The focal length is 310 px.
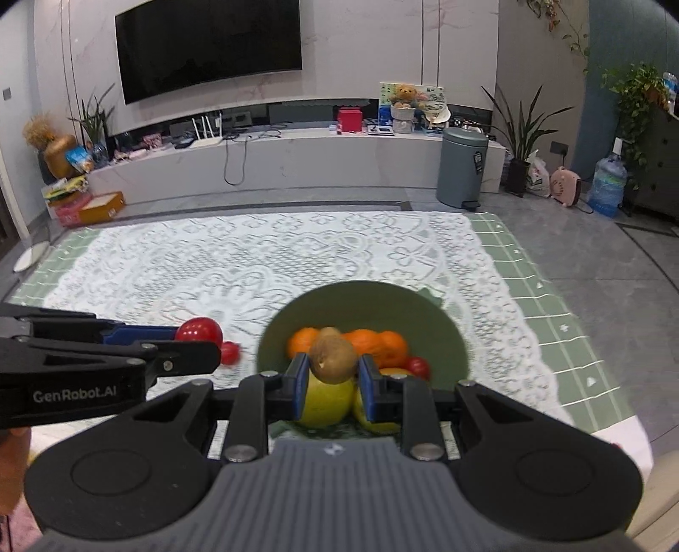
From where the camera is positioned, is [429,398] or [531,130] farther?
[531,130]

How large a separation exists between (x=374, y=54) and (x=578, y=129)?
1.573 metres

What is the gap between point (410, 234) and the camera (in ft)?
1.928

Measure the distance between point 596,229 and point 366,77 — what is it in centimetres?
171.2

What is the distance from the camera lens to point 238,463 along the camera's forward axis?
5.2 centimetres

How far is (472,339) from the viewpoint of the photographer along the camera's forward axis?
38.4 cm

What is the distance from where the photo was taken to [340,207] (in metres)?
1.603

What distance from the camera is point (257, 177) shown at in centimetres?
175.7

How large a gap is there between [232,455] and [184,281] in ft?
1.653

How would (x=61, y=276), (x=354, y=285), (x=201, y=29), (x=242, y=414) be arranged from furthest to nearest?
(x=201, y=29) → (x=61, y=276) → (x=354, y=285) → (x=242, y=414)

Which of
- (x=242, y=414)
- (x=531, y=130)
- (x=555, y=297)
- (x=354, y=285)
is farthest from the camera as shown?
(x=531, y=130)

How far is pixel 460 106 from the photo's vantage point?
167.2 cm

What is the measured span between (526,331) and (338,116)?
168.7cm

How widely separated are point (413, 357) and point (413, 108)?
173.6cm

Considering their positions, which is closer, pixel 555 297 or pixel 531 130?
pixel 555 297

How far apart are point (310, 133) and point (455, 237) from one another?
55.97 inches

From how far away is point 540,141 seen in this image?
173.3 cm

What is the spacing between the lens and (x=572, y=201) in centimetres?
162.7

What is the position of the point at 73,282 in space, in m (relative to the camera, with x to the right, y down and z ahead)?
(-0.558, -0.008, 0.512)

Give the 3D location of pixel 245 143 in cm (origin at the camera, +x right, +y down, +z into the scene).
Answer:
(-50.1, -80.7, 162.9)

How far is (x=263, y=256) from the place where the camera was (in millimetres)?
547

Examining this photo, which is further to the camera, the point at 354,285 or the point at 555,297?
the point at 555,297

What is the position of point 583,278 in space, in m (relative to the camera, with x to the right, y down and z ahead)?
(1.148, -0.034, 1.135)
